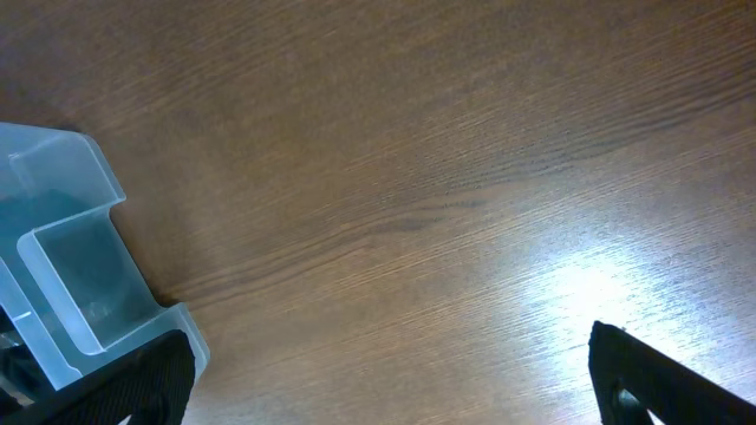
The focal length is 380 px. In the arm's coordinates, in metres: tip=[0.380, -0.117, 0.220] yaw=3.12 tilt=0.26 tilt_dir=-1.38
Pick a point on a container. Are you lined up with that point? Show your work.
Container: pixel (85, 313)
Going straight down, the gripper lands at: (391, 205)
Error right in the picture ~ -0.208 m
Error up in the picture ~ -0.065 m
Picture right, in the arm's axes = (cos(yaw), sin(yaw)) = (cos(3.12), sin(3.12)) = (-1.000, 0.022)
Picture up, in the arm's axes = (-sin(yaw), cos(yaw)) = (-0.022, -1.000)
Move = error right * picture right + error up * picture up = -0.208 * (-1.000, 0.022) + (-0.065) * (-0.022, -1.000) = (0.209, 0.060) m
New position = tip + move = (0.380, -0.117) + (0.209, 0.060) = (0.589, -0.057) m
Distance to move = sqrt(0.209**2 + 0.060**2) = 0.217 m
Lined up (within 0.02 m)? 0.217 >= 0.02, so no
